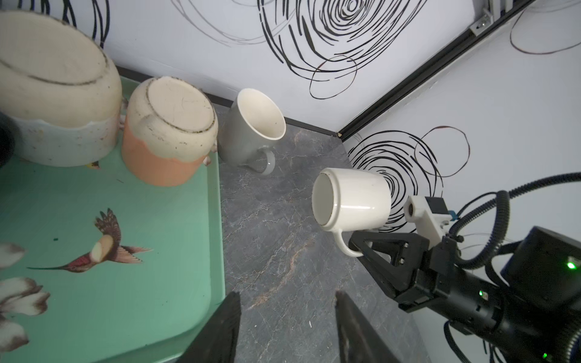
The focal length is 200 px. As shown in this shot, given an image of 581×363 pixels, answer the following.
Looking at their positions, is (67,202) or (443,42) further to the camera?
(443,42)

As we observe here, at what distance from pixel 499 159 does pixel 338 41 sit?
1.394 feet

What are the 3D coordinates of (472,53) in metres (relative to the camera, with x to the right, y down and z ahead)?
(0.435, -0.288, 0.478)

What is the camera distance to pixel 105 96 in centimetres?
17.4

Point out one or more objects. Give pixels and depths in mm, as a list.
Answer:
- larger upside-down mug (53, 94): 149 mm

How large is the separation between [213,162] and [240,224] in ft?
0.32

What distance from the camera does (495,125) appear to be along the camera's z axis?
0.45m

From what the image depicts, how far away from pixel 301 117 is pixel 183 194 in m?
0.40

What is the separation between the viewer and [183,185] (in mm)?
275

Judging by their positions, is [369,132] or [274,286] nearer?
[274,286]

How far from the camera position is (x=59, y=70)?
155 mm

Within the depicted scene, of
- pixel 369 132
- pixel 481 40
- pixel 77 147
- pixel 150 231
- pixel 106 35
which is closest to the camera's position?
pixel 77 147

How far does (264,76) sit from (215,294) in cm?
37.8

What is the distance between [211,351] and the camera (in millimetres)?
61

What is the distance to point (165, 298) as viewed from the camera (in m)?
0.21

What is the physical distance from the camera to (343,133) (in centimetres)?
69.9

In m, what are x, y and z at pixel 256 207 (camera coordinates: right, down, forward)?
(-0.053, 0.038, 0.342)

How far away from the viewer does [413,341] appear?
18.43 inches
